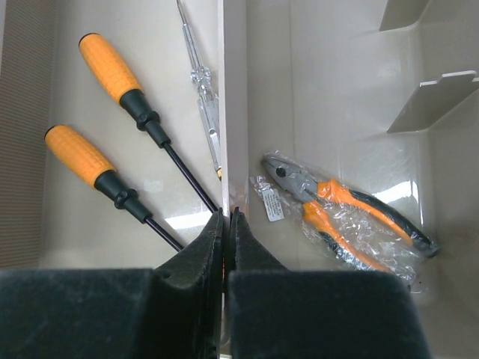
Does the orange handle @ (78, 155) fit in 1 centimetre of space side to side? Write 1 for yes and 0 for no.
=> 0
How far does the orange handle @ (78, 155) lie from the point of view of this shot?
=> About 20.1 centimetres from the camera.
